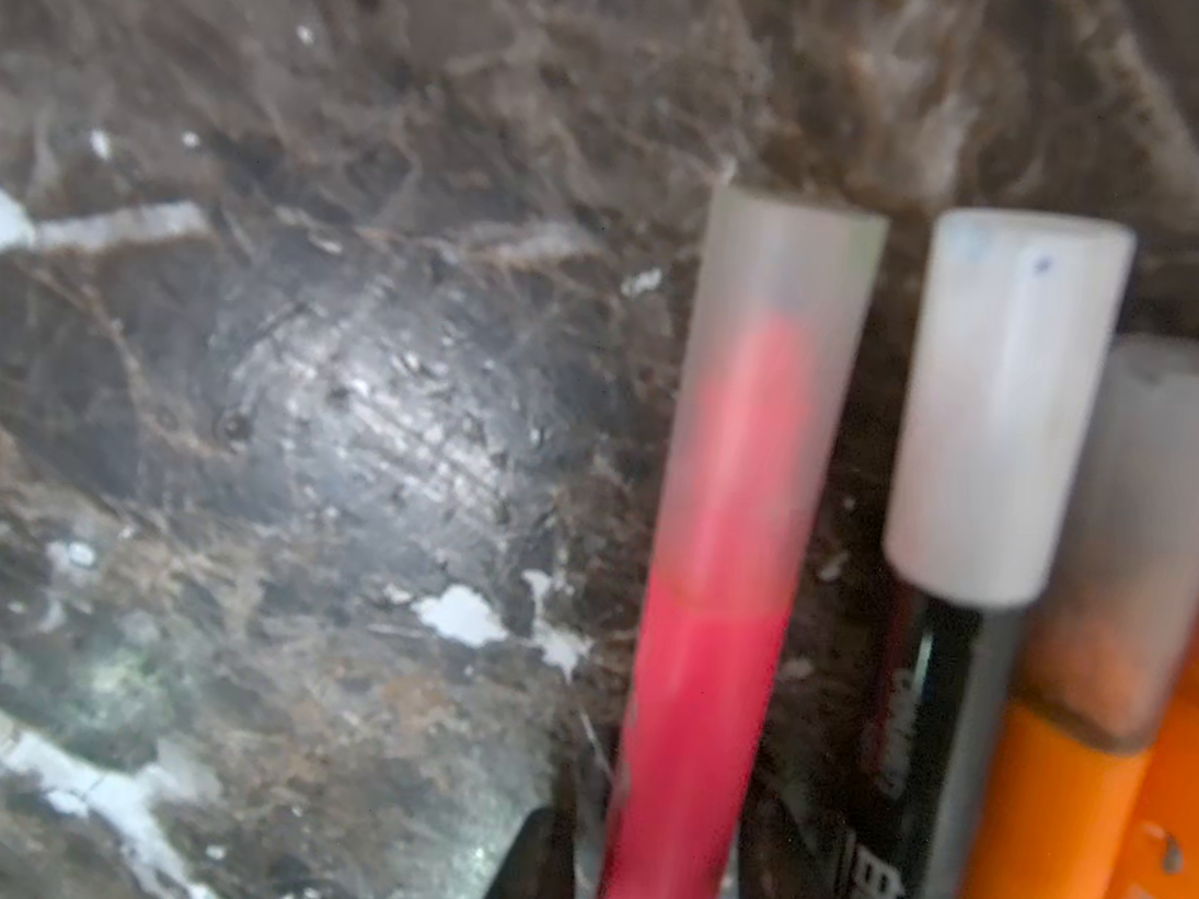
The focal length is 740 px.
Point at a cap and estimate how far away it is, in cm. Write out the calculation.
Location: (1026, 277)
Edge pixels: (908, 392), (1086, 422)
Size in pixels = sqrt((1086 - 908)**2 + (422 - 392)**2) = 181 px
True size ~ 1.5 cm
Depth = focal length * true size / size in pixels = 740 * 1.5 / 181 = 6.1 cm
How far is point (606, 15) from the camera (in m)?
0.066
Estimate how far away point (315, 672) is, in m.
0.094
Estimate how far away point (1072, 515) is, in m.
0.071
